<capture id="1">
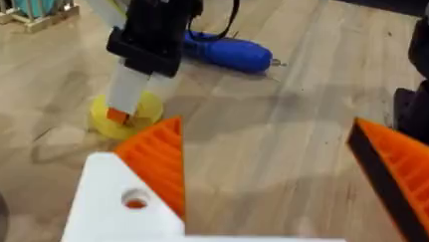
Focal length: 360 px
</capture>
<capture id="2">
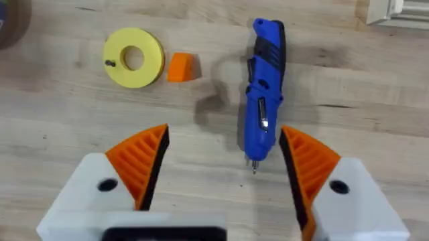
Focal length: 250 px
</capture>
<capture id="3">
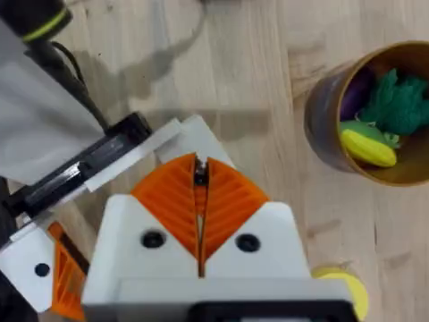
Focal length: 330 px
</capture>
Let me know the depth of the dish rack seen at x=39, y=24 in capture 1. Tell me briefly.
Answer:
It's 612 mm away.
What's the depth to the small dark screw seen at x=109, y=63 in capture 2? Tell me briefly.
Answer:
I'd estimate 362 mm.
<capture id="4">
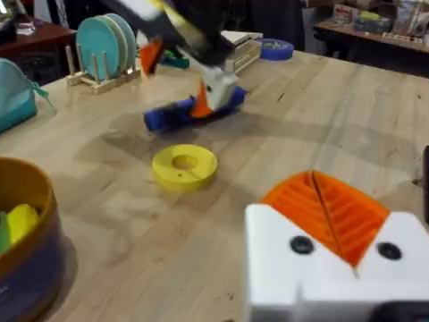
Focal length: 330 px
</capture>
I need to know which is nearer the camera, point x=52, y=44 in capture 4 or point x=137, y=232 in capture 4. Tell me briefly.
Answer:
The nearer one is point x=137, y=232 in capture 4.
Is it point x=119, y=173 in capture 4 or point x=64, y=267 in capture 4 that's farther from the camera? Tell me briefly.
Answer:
Point x=119, y=173 in capture 4 is further.
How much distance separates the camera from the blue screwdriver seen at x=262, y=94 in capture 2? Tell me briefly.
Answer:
Its depth is about 348 mm.
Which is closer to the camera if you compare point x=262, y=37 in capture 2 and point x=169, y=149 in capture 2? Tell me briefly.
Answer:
It's point x=262, y=37 in capture 2.
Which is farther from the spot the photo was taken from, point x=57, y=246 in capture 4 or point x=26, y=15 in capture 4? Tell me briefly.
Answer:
I think point x=26, y=15 in capture 4.
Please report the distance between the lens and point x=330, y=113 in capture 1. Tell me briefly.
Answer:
Depth: 504 mm.
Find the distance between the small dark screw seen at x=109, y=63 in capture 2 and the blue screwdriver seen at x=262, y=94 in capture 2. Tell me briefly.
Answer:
230 mm or so.
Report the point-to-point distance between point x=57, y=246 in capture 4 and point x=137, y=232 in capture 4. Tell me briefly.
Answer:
Around 97 mm, point to point.
